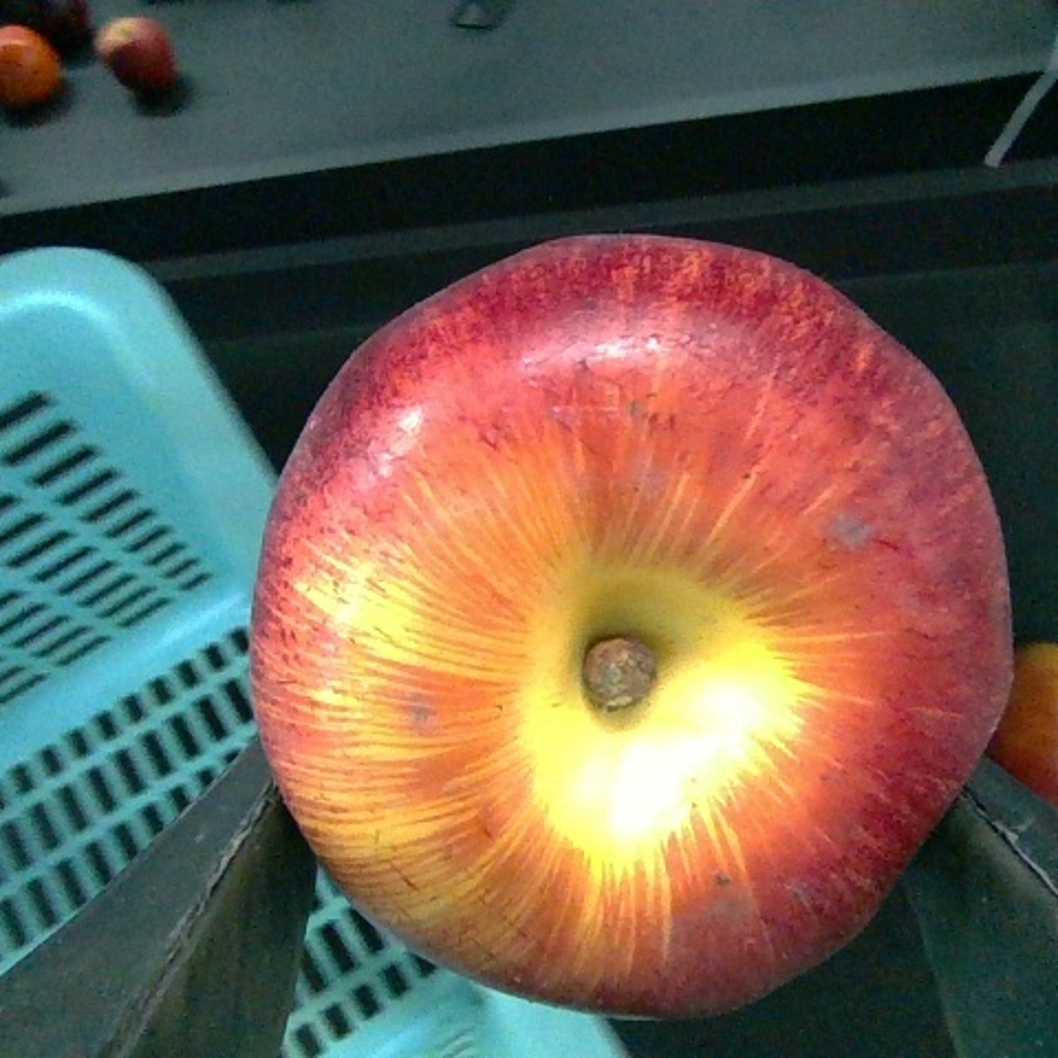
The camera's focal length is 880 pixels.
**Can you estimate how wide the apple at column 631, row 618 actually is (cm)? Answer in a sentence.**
To grasp the apple at column 631, row 618, the gripper must open about 6.5 cm.

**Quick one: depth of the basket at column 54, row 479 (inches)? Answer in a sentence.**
The basket at column 54, row 479 is at a depth of 11.0 in.

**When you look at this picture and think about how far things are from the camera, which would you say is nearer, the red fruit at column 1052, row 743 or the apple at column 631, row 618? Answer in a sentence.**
In the depth comparison of the red fruit at column 1052, row 743 and the apple at column 631, row 618, the closer one is the apple.

